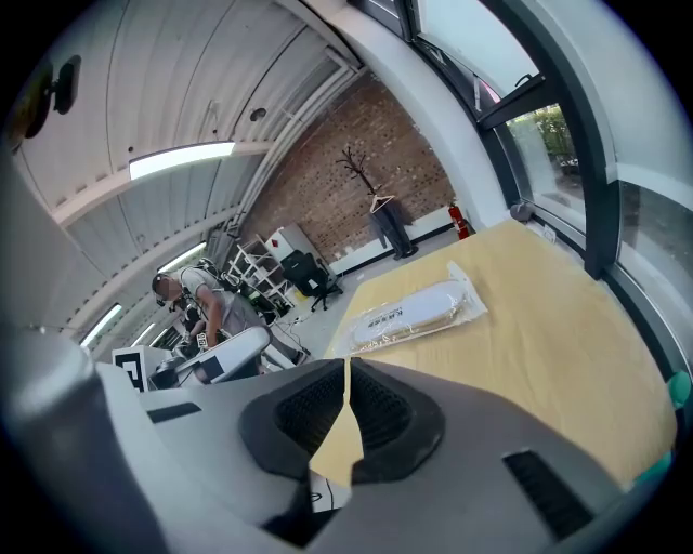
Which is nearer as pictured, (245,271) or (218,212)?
(218,212)

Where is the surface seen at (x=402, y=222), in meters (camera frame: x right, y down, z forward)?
(0.806, -0.832, 2.287)

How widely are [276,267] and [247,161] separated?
2.39 m

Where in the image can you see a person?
(199, 299)

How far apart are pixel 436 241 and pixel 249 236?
13.875 feet

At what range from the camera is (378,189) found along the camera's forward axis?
2.24 metres

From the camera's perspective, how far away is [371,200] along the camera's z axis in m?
2.38

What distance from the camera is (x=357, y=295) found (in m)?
0.63

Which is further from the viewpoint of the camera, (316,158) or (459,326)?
(316,158)

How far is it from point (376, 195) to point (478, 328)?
2184 mm

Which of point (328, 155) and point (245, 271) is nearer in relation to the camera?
point (328, 155)

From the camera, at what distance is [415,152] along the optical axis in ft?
5.77

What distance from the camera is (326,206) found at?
2.71 metres

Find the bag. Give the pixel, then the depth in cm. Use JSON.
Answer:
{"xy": [417, 315], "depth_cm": 31.1}

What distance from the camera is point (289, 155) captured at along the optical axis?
2357mm

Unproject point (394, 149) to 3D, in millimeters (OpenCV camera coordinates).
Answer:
(633, -1739, 1832)

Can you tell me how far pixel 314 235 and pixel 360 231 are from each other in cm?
95.7

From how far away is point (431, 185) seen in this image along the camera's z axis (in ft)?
6.33

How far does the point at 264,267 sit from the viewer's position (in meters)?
4.06
